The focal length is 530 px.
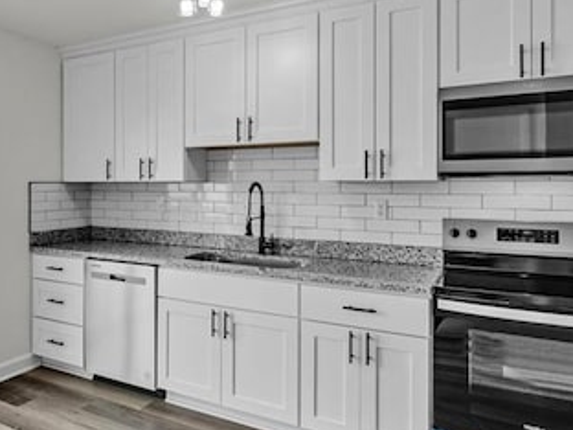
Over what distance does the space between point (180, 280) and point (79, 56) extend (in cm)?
196

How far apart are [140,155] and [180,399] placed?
1655mm

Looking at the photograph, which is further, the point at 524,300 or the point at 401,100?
the point at 401,100

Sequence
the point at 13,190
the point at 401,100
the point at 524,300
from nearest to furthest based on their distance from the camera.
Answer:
the point at 524,300
the point at 401,100
the point at 13,190

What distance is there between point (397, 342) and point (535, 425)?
1.99 ft

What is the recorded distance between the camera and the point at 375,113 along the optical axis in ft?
9.86

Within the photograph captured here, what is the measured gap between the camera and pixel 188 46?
11.2 ft

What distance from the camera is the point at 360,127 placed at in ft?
9.96

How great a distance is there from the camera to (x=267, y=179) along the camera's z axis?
12.0ft

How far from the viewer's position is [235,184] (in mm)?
3740

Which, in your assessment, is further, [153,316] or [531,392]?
[153,316]

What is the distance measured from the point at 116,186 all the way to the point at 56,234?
24.5 inches

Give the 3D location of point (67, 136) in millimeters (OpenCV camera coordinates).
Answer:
(-1725, -613, 3887)

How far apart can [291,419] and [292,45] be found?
2118mm

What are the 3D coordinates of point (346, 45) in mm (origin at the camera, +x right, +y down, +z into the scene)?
(314, -957, 3030)

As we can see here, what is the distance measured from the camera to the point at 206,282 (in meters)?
3.15

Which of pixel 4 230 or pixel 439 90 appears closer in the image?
pixel 439 90

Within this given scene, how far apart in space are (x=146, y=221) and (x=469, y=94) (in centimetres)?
245

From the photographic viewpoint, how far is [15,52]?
343 cm

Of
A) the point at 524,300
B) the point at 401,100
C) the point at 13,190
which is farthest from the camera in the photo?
the point at 13,190

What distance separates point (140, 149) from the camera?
3634 millimetres

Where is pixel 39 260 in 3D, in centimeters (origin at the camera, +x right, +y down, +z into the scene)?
(-183, 34, 367)

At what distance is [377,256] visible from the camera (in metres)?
3.37
